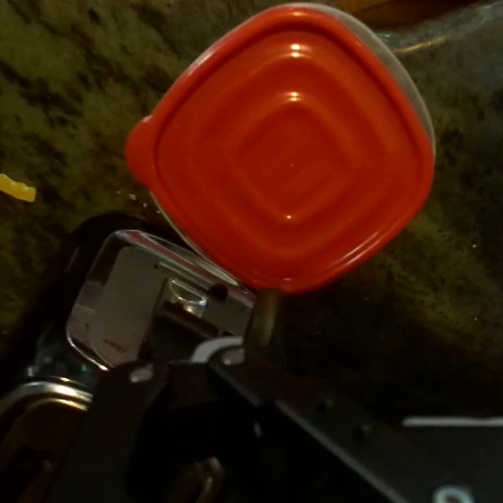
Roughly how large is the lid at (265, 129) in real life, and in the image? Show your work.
True size ≈ 15.6 cm
Edge pixels: (199, 57), (377, 251)
Size in pixels = sqrt((377 - 199)^2 + (251 - 57)^2) = 263 px
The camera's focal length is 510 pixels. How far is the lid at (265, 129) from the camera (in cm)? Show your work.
Depth = focal length * true size / size in pixels = 510 * 15.6 / 263 = 30.3 cm
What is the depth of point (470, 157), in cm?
41.1
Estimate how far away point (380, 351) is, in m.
0.490
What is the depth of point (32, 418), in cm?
25.8
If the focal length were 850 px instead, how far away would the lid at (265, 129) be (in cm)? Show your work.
Depth = focal length * true size / size in pixels = 850 * 15.6 / 263 = 50.4 cm
